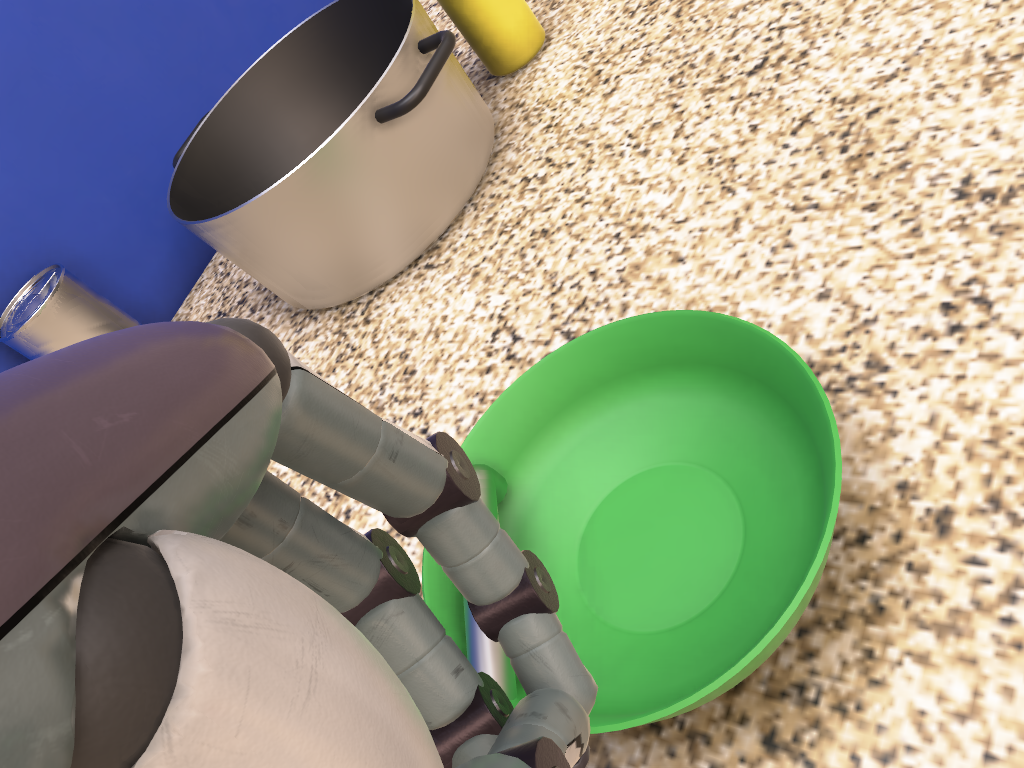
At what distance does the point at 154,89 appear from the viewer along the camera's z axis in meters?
0.88

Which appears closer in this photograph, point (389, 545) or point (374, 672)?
point (374, 672)

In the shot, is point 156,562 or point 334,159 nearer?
point 156,562

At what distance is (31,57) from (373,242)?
15.39 inches

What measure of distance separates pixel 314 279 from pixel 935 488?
1.575 feet

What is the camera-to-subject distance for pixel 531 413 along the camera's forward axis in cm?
46.8

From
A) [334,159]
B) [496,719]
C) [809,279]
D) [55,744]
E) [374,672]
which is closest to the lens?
[55,744]

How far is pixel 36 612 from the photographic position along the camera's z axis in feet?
0.23

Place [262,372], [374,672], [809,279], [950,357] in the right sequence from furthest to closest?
[809,279], [950,357], [262,372], [374,672]

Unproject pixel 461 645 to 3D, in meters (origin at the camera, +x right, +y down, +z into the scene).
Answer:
(-0.022, 0.116, 0.399)

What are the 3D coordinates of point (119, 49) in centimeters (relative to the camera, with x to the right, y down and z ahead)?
(-37.3, -31.8, 85.6)

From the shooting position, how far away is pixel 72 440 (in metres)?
0.08

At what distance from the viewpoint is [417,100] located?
0.60 m

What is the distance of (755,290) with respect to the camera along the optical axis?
483 millimetres

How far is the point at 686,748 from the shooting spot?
0.36 m

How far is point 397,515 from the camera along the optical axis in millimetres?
169

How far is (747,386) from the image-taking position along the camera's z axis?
1.370 ft

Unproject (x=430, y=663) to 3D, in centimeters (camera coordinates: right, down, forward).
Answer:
(-1.6, 5.4, 17.4)

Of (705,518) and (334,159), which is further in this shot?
(334,159)

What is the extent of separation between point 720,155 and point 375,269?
0.27 meters

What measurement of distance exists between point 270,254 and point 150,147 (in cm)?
29.8

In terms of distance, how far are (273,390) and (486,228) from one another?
56.2 cm

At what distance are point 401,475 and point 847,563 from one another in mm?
270
